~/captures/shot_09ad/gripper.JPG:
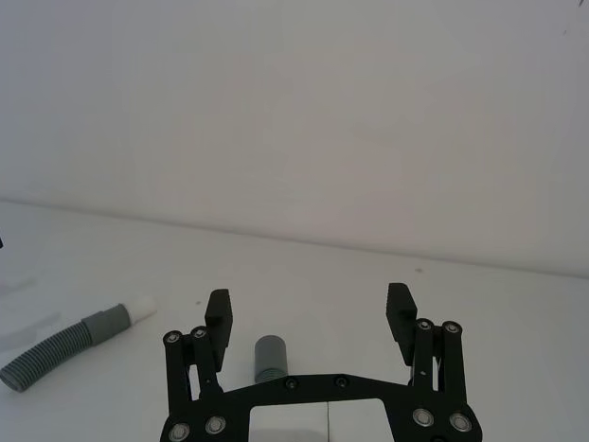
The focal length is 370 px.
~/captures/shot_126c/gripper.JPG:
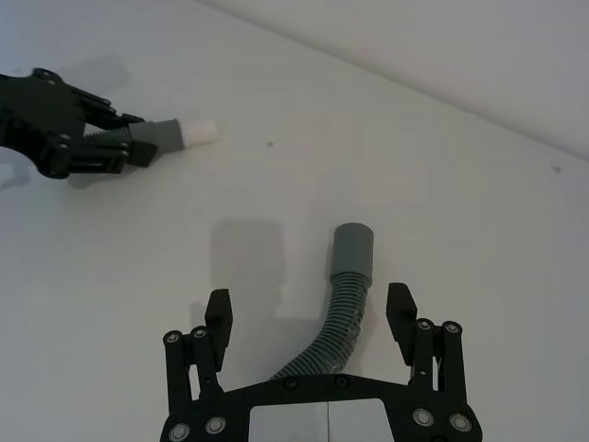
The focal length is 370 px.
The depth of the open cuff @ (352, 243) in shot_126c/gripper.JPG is 242 millimetres.
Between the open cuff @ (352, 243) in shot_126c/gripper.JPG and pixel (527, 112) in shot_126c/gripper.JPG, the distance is 260 millimetres.
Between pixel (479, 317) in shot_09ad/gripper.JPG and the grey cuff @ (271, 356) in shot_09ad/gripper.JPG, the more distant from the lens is pixel (479, 317) in shot_09ad/gripper.JPG.
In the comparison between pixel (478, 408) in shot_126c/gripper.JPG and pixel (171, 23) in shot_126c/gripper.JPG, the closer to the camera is pixel (478, 408) in shot_126c/gripper.JPG.
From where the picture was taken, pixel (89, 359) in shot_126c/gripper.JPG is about 201 millimetres away.
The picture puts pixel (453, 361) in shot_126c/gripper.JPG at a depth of 132 millimetres.
